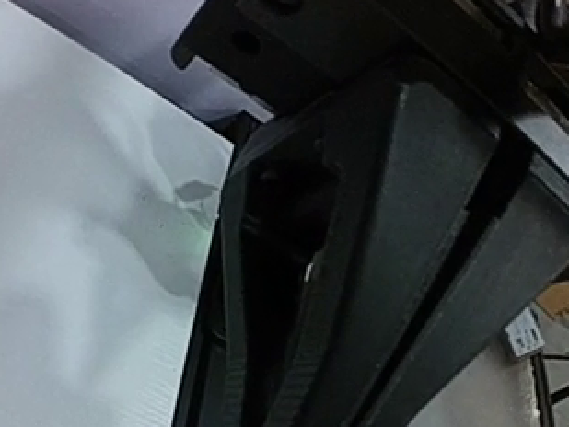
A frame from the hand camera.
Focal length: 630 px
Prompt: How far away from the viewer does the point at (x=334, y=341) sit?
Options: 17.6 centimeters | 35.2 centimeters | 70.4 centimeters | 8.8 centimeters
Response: 8.8 centimeters

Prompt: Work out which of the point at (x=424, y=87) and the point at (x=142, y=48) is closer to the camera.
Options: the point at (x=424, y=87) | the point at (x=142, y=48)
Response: the point at (x=424, y=87)

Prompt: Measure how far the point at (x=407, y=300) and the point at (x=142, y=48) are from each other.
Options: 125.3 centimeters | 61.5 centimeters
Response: 61.5 centimeters

